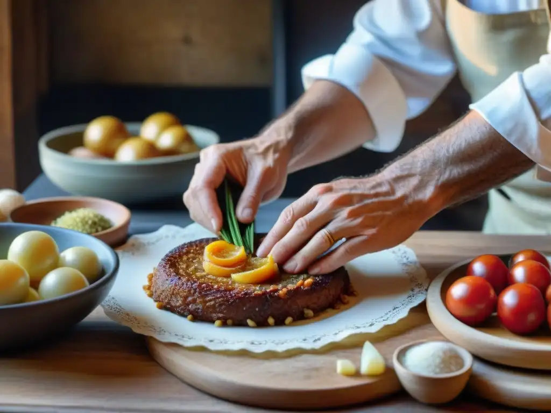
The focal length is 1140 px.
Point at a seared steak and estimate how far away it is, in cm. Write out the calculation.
Location: (238, 298)
Edges: (150, 283), (339, 301)
Span in pixels = sqrt((339 - 150)^2 + (301 - 283)^2) = 190 px
Real span ≈ 19.0 cm
Distance = focal length * real span / span in pixels = 1140 * 19.0 / 190 = 114.0 cm
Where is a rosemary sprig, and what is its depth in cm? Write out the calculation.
Location: (231, 219)
Edges: (224, 179), (247, 253)
Span in pixels = sqrt((247 - 224)^2 + (253 - 179)^2) = 77 px
Real span ≈ 8.6 cm
Distance = focal length * real span / span in pixels = 1140 * 8.6 / 77 = 127.3 cm
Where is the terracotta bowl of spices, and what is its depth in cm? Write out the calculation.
Location: (78, 216)
Edges: (14, 209), (129, 224)
Span in pixels = sqrt((129 - 14)^2 + (224 - 209)^2) = 116 px
Real span ≈ 14.2 cm
Distance = focal length * real span / span in pixels = 1140 * 14.2 / 116 = 139.6 cm
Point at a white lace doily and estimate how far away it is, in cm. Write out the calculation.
Location: (364, 312)
Edges: (106, 299), (421, 301)
Span in pixels = sqrt((421 - 106)^2 + (301 - 299)^2) = 315 px
Real span ≈ 32.1 cm
Distance = focal length * real span / span in pixels = 1140 * 32.1 / 315 = 116.2 cm
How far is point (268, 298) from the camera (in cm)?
112.3
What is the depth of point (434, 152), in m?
1.242
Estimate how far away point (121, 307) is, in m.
1.155
